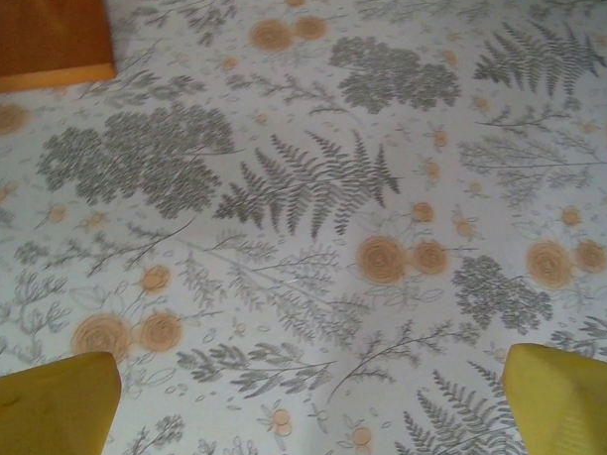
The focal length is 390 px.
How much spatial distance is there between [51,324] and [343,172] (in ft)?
0.820

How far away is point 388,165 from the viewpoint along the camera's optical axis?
340 mm

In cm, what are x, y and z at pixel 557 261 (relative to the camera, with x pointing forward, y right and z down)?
(32.9, 21.8, 2.9)

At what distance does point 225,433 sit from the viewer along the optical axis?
260 mm

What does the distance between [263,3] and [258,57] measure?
68mm

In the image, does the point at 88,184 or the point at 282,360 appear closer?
the point at 282,360

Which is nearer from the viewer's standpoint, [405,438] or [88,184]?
[405,438]

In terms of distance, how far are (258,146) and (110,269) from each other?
0.153 m

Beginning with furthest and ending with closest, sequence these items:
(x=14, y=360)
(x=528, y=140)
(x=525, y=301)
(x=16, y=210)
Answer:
1. (x=528, y=140)
2. (x=525, y=301)
3. (x=16, y=210)
4. (x=14, y=360)

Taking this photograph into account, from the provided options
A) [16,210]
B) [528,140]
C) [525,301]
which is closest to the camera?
[16,210]

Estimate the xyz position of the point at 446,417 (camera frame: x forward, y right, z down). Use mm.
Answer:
(279, 104, 138)

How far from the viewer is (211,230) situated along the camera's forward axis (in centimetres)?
30.4

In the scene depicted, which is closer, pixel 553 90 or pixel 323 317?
pixel 323 317

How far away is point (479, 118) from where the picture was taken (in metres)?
0.367

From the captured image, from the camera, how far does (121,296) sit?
0.281 m

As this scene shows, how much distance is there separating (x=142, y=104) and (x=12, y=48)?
112 mm

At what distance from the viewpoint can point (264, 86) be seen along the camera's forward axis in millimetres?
352

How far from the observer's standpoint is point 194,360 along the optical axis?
27.3cm

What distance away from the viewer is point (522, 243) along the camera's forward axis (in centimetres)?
33.0

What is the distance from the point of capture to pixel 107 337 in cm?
27.1

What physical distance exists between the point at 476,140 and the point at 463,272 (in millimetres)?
129

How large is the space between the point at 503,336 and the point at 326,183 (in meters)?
0.186

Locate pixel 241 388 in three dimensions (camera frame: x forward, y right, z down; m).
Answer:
(0.270, -0.044, 0.113)
